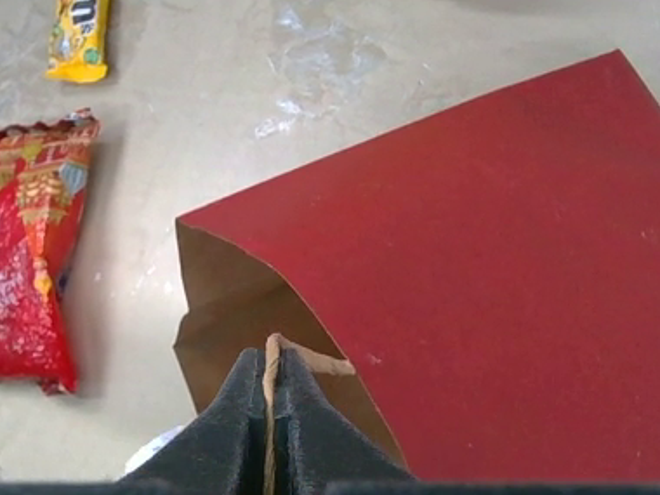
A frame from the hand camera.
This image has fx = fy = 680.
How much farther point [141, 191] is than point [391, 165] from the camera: 283 millimetres.
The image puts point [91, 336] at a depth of 565 millimetres.
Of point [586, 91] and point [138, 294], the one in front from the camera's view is point [586, 91].
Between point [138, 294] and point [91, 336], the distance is 58 millimetres.
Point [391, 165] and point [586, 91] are 141 millimetres apart.
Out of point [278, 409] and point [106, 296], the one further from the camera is point [106, 296].
